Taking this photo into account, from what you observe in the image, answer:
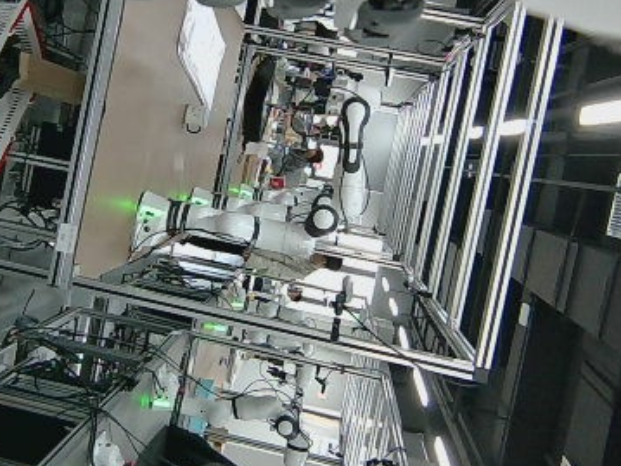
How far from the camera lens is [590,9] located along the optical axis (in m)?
0.115

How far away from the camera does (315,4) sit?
185 millimetres

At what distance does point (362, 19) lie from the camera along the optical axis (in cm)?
20.2

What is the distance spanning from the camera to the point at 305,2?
184mm
